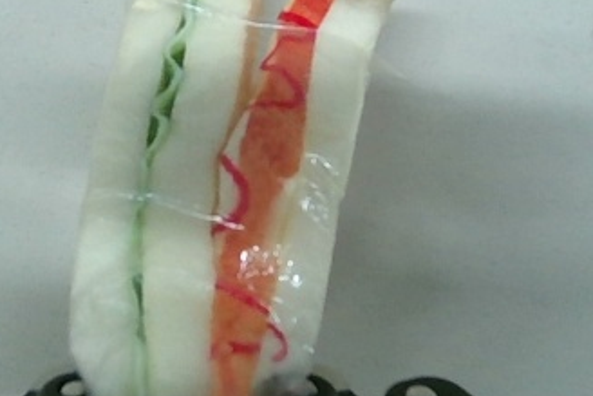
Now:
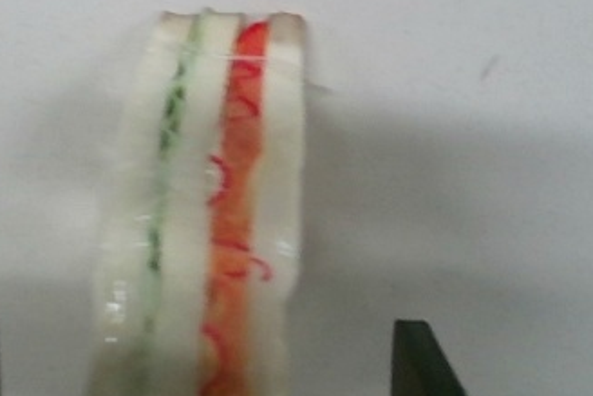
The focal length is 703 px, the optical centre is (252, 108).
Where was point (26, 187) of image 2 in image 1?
[93, 158]
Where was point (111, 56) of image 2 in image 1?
hidden
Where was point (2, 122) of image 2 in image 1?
[67, 87]
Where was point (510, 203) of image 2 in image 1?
out of view
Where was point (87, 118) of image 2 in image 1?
hidden
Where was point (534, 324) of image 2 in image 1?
out of view
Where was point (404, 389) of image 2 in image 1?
on the gripper
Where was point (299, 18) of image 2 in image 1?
out of view
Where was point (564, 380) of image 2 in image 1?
out of view
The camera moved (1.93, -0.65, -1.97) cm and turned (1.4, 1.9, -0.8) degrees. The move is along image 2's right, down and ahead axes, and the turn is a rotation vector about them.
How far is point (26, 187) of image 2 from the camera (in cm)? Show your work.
Match in image 1: (93, 158)
Lens distortion: small
Without the rotation = (93, 158) rotated by (-1.4, -1.9, 0.8) degrees = (67, 173)
Disparity in x = 67 − 26 = 41 px
Pixels from centre = 67 − 252 = -185 px
Depth = (focal length × move right − pixels from centre × move ahead) / disparity = (703 × 1.93 − (-185) × (-1.97)) / 41 = (1356.79 − 364.45) / 41 = 992.34 / 41 = 24.2 cm
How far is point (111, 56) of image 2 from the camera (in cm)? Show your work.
Match in image 1: hidden, so can't triangulate
Depth ≈ 22.9 cm
